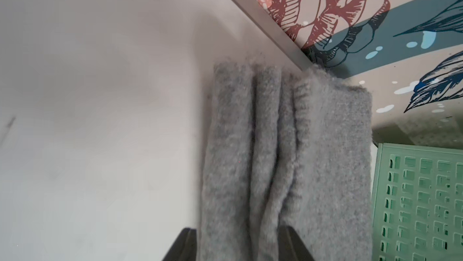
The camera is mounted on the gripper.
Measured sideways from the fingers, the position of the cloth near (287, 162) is 34 mm to the right.
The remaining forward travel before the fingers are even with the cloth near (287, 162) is 62 mm.
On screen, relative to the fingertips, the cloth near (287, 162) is higher.
